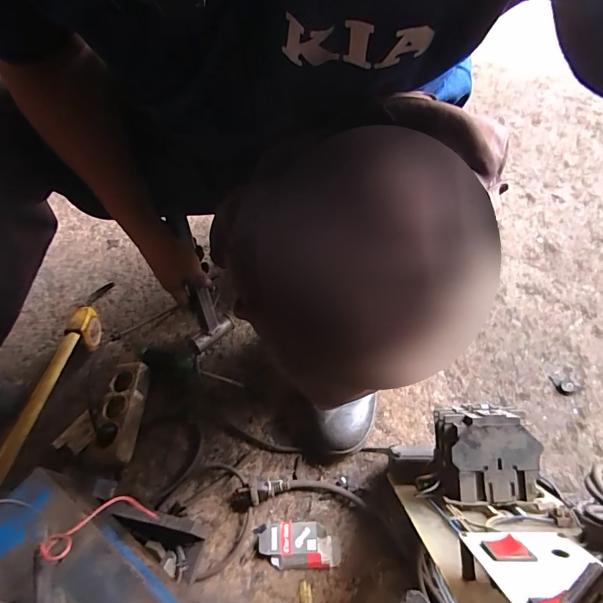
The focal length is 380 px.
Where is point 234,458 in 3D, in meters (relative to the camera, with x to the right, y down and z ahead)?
(-0.105, 0.245, 0.591)

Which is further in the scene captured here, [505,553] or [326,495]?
[326,495]

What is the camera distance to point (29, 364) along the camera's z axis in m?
0.70

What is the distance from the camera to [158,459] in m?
0.60

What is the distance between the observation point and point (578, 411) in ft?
1.97

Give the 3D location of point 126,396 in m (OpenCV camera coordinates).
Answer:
(-0.284, 0.155, 0.615)

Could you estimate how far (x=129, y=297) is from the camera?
0.78 metres

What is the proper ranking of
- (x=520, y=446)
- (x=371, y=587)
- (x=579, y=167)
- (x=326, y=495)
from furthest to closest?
(x=579, y=167)
(x=326, y=495)
(x=371, y=587)
(x=520, y=446)

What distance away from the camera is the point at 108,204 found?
0.49m

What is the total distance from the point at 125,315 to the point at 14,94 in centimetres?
44.4

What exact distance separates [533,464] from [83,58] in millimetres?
659

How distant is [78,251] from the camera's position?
860 mm

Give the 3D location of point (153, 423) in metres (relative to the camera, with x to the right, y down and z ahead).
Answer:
(-0.246, 0.202, 0.628)

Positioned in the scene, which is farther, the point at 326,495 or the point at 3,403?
the point at 3,403

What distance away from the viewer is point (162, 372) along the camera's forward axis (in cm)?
66.0

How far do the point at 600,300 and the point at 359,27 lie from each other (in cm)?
74.9

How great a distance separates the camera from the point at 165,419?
0.63 meters

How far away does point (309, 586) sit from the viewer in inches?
19.56

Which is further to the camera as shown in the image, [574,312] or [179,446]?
[574,312]

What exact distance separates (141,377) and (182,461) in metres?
0.15

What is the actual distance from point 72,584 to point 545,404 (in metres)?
0.65

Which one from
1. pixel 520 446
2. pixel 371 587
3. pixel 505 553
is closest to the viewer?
pixel 505 553

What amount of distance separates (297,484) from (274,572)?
111 mm
